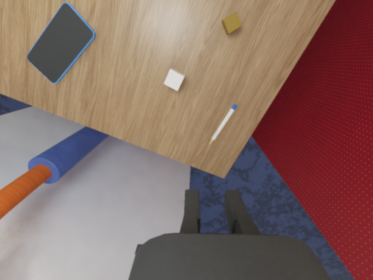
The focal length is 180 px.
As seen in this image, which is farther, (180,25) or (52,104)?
(52,104)

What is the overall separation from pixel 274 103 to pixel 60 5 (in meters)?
0.962

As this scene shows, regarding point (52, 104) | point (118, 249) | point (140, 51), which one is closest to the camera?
point (140, 51)

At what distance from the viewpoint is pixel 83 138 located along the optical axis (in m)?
0.627

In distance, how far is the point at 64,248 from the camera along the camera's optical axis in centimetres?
47.9

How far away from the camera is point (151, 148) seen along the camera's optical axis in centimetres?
47.2

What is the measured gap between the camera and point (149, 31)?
360 mm

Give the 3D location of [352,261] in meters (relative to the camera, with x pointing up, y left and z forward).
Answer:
(-0.269, -0.367, 0.391)

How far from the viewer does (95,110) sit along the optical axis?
1.428ft

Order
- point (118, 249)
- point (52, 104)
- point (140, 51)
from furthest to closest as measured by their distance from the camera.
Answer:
1. point (118, 249)
2. point (52, 104)
3. point (140, 51)

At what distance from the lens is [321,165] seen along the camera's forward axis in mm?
554

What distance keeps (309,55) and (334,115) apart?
1.369 feet

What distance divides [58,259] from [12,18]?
56.6cm

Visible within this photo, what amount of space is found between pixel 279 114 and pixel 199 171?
29.52 inches

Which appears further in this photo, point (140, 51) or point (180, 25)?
point (140, 51)

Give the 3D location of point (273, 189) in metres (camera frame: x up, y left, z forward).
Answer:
(-0.406, -0.714, 1.453)

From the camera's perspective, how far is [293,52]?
0.362 metres

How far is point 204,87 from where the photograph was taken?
39.9 cm

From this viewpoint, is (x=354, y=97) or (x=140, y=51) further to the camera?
(x=354, y=97)

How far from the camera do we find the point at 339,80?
612 millimetres

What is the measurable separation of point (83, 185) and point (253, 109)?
654mm

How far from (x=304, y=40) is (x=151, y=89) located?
331mm

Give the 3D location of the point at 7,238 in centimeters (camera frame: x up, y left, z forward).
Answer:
(-25.1, 45.8, 44.9)
